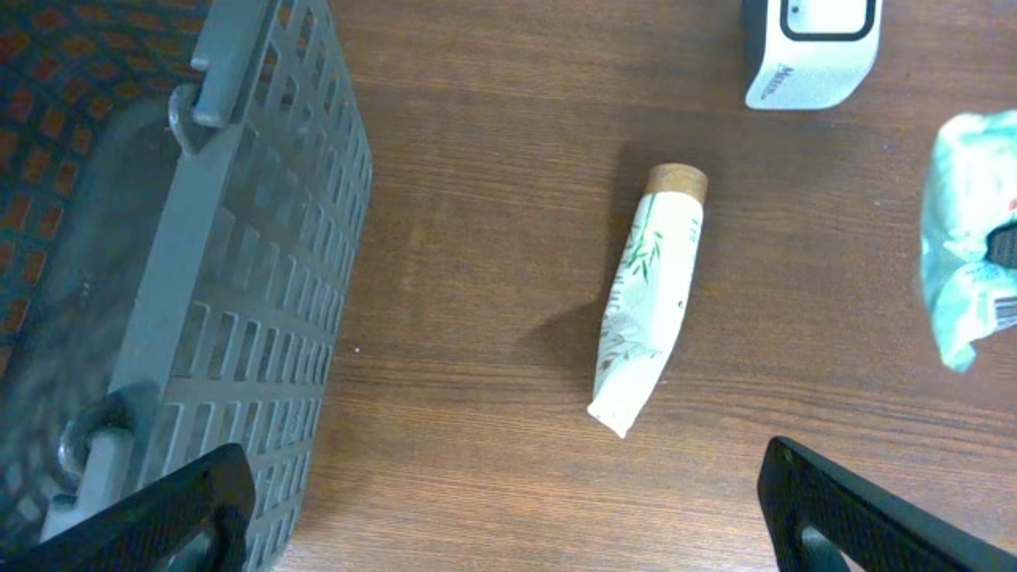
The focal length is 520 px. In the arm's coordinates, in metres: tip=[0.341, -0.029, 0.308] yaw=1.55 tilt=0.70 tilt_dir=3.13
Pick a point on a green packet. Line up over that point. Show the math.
Green packet: at (970, 286)
Where the gripper would land: (511, 429)
Error right in the picture ~ 0.236 m
Error up in the picture ~ 0.075 m
Picture right, in the arm's axes = (cos(yaw), sin(yaw)) = (cos(1.55), sin(1.55)) = (0.021, 1.000)
Picture up, in the arm's axes = (-sin(yaw), cos(yaw)) = (-1.000, 0.021)
Move = error right * picture right + error up * picture up = 0.236 * (0.021, 1.000) + 0.075 * (-1.000, 0.021) = (-0.070, 0.238) m
Goal = tip + move = (0.341, -0.029) + (-0.070, 0.238) = (0.271, 0.209) m
Distance to move = sqrt((-0.070)**2 + 0.238**2) = 0.248 m
Already lined up (within 0.02 m)? 0.248 >= 0.02, so no
